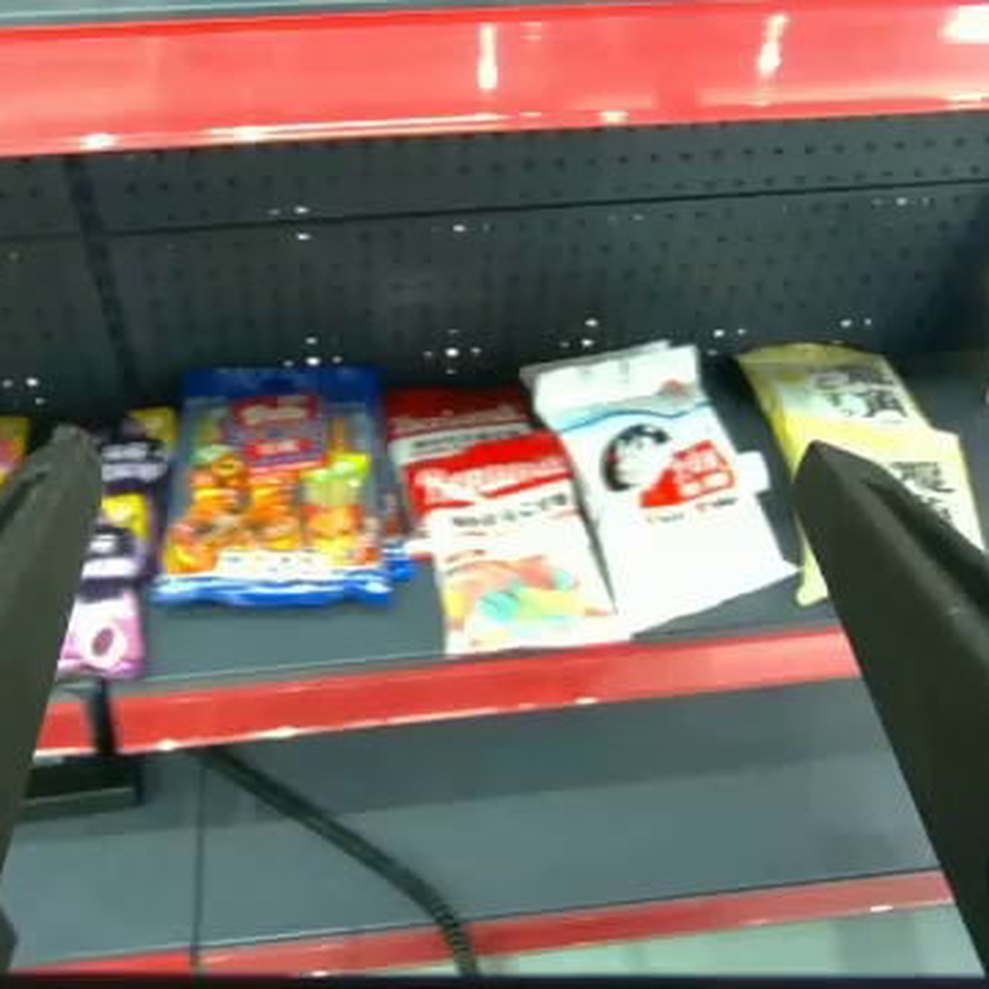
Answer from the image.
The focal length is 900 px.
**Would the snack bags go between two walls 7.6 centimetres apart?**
no

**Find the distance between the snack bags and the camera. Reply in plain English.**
Depth: 66.7 centimetres.

